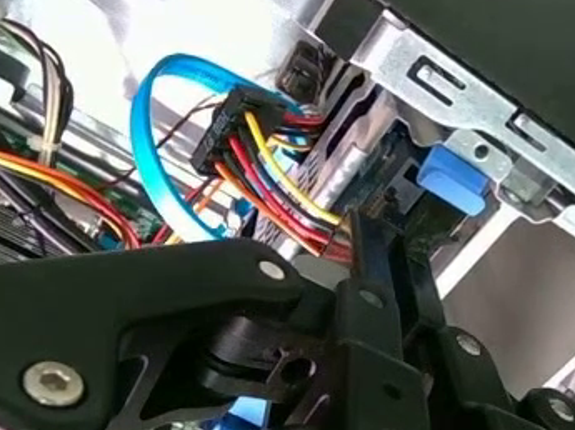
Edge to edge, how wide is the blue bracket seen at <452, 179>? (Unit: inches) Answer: 0.4 inches.
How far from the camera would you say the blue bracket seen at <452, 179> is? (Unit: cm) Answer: 15.3 centimetres.
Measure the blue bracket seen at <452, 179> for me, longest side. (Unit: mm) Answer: 17 millimetres.
